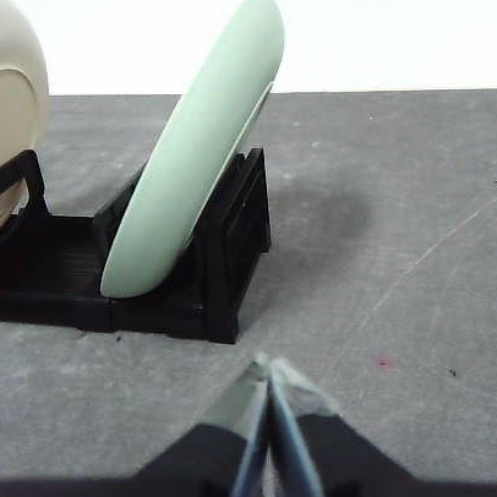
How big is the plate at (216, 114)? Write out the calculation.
True size: about 17.4 cm
Edge pixels: (114, 297), (275, 3)
Size in pixels = sqrt((275 - 114)^2 + (297 - 3)^2) = 335 px
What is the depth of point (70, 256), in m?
0.423
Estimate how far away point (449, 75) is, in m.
0.725
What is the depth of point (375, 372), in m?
0.304
